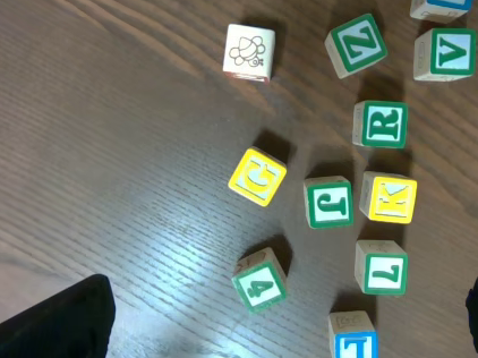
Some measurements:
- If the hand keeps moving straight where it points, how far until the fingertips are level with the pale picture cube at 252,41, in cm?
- 17.6 centimetres.
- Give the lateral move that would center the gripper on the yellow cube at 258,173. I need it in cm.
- Maybe 1.9 centimetres left.
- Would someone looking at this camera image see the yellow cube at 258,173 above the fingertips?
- Yes.
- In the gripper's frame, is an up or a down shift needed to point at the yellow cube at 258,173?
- It's down in the gripper's frame.
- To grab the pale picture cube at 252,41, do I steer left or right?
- I'm going with left.
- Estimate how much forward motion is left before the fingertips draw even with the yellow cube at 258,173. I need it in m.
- 0.148 metres.
